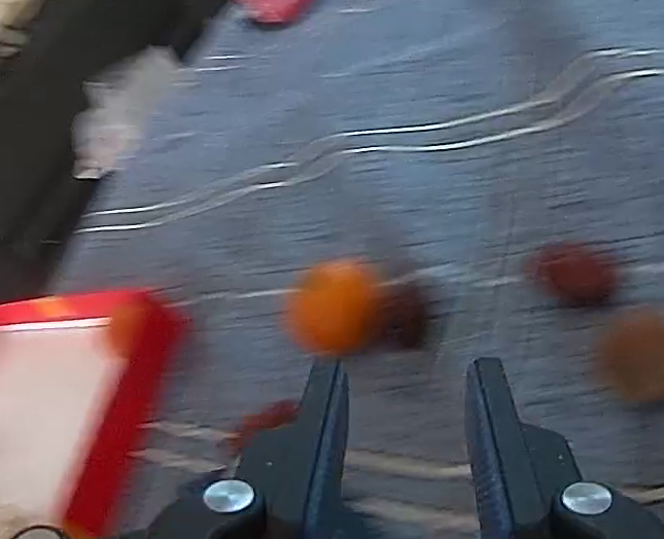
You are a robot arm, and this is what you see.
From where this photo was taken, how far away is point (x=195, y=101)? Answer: 50.3 cm
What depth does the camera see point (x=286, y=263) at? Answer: 29.7 cm
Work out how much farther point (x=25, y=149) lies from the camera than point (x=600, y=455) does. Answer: 97.4 cm
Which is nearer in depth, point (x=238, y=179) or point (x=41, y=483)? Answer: point (x=41, y=483)
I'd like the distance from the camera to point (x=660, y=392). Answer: 14.3 cm
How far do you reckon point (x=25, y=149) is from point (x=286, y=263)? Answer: 104.3 cm
